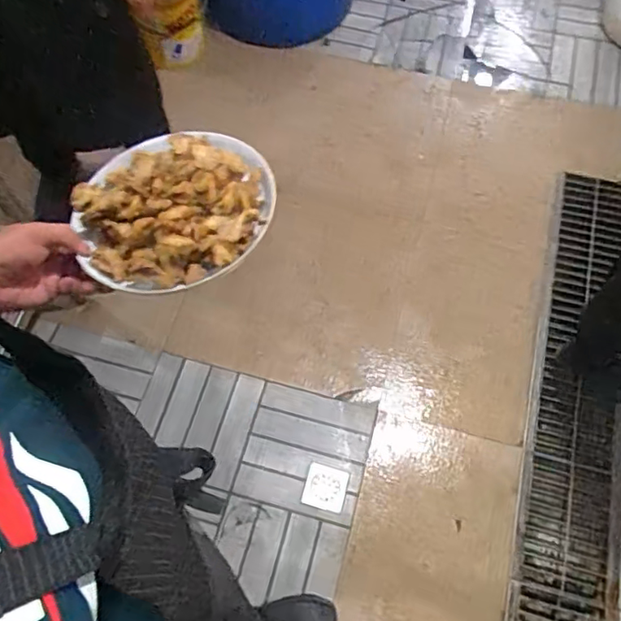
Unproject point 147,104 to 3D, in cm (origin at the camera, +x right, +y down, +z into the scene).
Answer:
(-37.0, -46.8, 131.3)

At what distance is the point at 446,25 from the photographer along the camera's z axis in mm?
2082

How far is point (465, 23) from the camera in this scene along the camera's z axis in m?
2.110

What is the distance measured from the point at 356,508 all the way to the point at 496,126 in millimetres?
1284

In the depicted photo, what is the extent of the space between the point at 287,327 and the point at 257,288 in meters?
0.138

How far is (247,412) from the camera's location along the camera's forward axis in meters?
1.482

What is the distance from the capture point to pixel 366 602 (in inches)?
50.99

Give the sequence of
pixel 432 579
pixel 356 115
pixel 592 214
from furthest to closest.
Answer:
pixel 356 115 > pixel 592 214 > pixel 432 579

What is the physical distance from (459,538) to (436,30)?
169.9 cm

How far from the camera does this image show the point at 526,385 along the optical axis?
1525mm

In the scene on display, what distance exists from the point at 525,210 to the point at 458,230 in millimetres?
218

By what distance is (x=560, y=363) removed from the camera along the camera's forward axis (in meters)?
1.548

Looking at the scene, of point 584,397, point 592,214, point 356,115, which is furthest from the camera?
point 356,115

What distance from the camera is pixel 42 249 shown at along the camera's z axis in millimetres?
578

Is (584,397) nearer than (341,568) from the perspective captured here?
No

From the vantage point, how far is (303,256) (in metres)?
1.645

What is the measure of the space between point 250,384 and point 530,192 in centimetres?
103.6

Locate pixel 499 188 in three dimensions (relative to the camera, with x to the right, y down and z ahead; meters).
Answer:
(0.587, -0.378, 1.797)

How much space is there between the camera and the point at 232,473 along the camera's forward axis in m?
1.409

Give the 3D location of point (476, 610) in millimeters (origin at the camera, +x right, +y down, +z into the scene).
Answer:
(371, 670, 1290)

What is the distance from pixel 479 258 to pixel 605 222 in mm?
379

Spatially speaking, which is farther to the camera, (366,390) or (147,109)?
(366,390)

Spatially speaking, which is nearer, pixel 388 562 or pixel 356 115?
pixel 388 562
